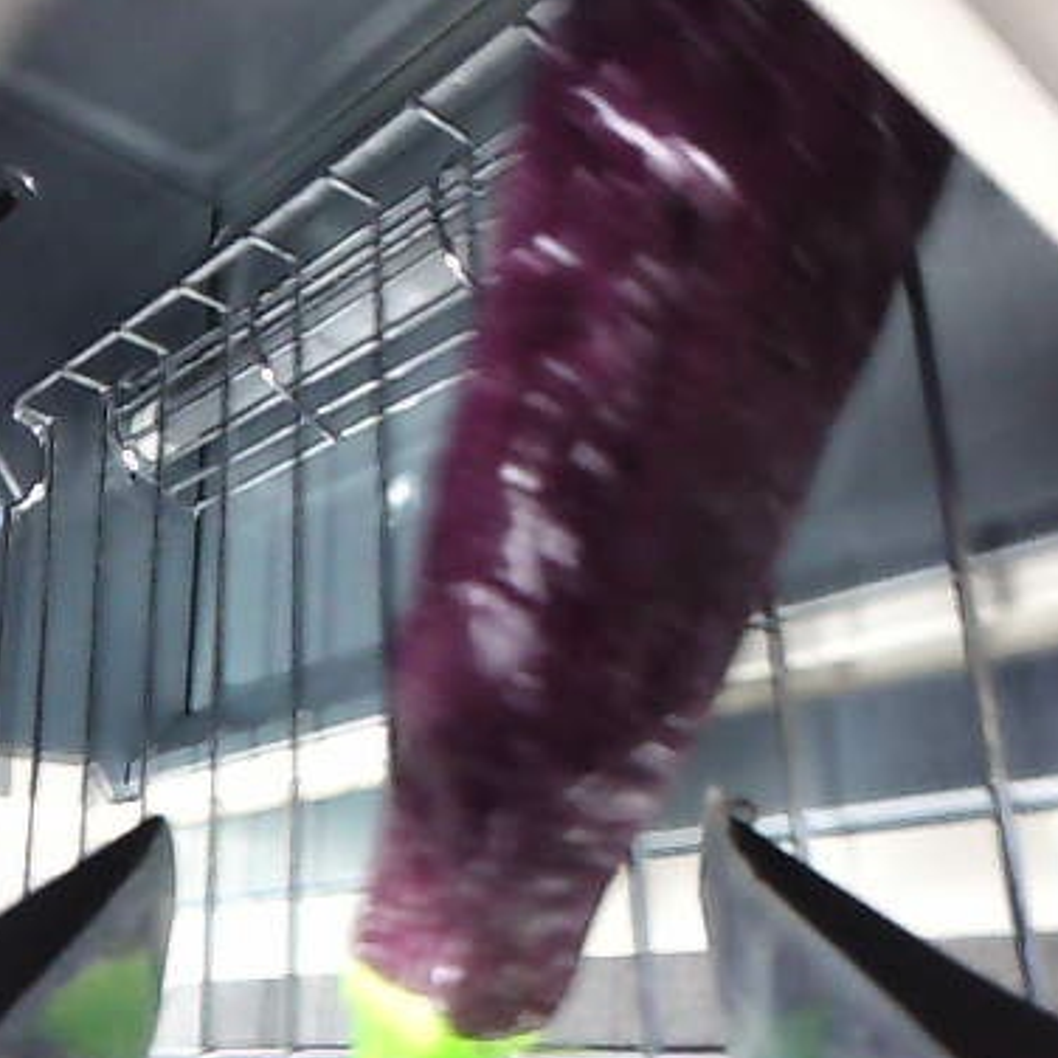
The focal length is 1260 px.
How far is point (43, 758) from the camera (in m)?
0.314
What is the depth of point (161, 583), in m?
0.349
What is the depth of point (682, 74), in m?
0.123
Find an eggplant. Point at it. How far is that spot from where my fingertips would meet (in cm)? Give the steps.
Where the fingertips would meet: at (448, 845), depth ≈ 13.4 cm
Eggplant: at (642, 465), depth ≈ 13.1 cm
Forward = object depth - fingertip depth = 13.1 - 13.4 = -0.3 cm
Right of the fingertips ≈ 2.0 cm
Down from the fingertips ≈ -4.0 cm
Straight-line distance = √(forward² + right² + down²) = √((-0.3)² + 2.0² + (-4.0)²) = 4.5 cm
